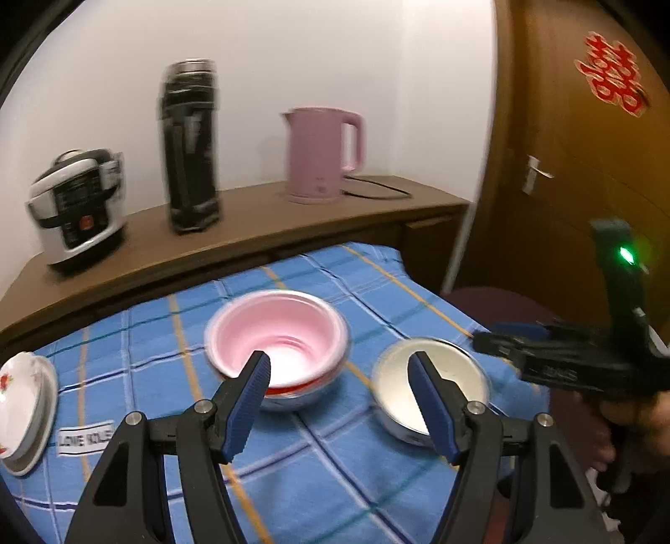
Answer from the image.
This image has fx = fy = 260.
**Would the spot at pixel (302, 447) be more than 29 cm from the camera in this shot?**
No

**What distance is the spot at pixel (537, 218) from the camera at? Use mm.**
725 mm

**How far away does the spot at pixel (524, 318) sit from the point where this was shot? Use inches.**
21.3 in

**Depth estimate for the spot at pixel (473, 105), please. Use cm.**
60.8 cm

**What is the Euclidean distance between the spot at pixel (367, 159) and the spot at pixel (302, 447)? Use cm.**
99.5 cm

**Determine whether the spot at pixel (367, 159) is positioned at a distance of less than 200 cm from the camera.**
Yes

